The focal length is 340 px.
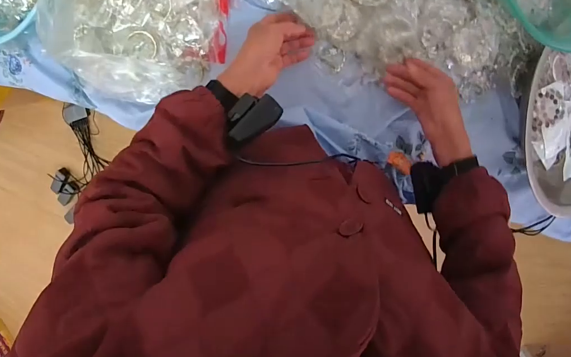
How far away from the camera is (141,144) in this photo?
0.340 meters

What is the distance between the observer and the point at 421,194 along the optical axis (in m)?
0.436

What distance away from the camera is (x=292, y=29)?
41.9 centimetres

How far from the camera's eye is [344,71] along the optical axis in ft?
1.661

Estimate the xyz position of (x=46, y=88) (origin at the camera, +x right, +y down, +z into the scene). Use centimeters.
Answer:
(-46.0, -16.7, 53.1)

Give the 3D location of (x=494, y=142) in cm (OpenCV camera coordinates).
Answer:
(38.1, -4.8, 53.0)

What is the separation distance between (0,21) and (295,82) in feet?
1.869

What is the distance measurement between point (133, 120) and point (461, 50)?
1.789 ft

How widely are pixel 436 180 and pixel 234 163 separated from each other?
0.258 metres

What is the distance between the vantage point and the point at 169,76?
1.652 feet

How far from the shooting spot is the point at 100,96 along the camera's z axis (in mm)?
542

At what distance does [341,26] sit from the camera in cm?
45.1

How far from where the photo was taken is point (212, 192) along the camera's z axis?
1.250 feet

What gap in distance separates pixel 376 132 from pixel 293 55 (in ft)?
0.575

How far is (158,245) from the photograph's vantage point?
0.285 metres

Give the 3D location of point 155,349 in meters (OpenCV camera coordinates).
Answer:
(-0.063, 0.092, 0.155)

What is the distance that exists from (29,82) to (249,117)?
0.514m
